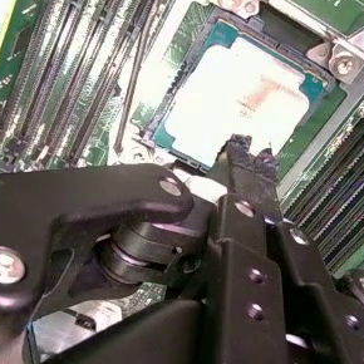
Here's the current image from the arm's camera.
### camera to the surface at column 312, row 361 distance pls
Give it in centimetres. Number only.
8.7

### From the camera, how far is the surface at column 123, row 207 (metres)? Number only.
0.099

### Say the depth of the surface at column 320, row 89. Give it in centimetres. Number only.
17.9

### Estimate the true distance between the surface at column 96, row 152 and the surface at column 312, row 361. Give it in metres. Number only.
0.139

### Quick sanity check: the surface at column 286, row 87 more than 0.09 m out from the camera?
yep

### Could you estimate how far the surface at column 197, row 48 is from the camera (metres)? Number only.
0.178

